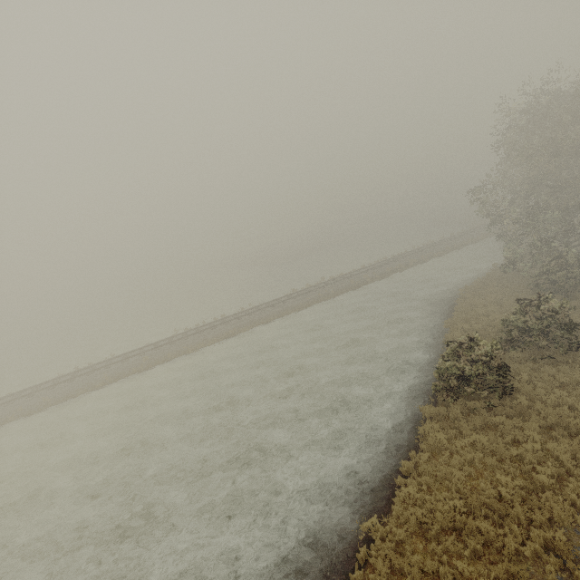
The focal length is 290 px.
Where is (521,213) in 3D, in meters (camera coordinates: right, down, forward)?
(20.19, -6.68, 25.28)

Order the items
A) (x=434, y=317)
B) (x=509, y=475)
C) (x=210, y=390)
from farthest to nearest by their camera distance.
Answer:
(x=434, y=317) → (x=210, y=390) → (x=509, y=475)

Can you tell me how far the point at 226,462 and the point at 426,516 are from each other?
28.6ft

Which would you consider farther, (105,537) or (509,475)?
(105,537)

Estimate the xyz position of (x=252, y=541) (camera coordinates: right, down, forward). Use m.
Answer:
(-1.29, 8.64, 9.96)

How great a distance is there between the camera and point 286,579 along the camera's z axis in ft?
28.2

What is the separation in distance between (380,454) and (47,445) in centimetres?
2091

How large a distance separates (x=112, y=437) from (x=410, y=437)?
56.4 feet

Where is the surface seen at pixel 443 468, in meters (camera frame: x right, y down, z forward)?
(5.47, 6.37, 10.33)

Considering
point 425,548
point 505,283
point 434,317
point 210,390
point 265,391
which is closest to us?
point 425,548

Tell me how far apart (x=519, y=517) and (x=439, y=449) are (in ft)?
9.82

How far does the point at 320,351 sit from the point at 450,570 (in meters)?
15.1

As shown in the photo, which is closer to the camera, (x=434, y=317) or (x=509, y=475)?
(x=509, y=475)

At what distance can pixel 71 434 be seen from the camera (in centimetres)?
1939

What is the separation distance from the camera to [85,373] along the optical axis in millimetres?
25703

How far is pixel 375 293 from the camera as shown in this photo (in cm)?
3244

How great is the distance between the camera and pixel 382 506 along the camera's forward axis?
9906 millimetres

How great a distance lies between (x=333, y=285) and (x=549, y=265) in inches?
797

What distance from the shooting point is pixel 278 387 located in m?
18.8

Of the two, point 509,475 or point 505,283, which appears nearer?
point 509,475

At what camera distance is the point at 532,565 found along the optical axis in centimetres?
751
